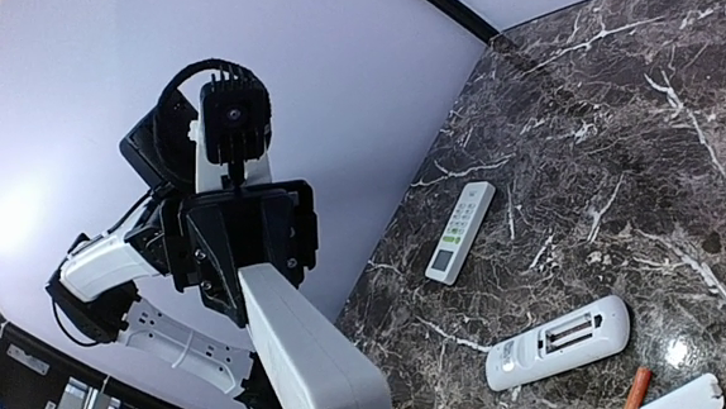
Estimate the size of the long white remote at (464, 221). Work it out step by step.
Real span: about 13.9 cm
Endpoints: (438, 280), (483, 181)
Span in the image = sqrt((483 - 438)^2 + (280 - 181)^2) = 109 px
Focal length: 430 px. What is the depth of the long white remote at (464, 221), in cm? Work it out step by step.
Distance = focal length * real span / span in the image = 430 * 13.9 / 109 = 54.8 cm
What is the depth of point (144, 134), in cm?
28.1
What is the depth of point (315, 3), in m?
0.733
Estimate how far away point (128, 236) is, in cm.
35.9
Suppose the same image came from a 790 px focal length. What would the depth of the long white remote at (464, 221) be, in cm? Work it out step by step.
Distance = focal length * real span / span in the image = 790 * 13.9 / 109 = 100.7 cm
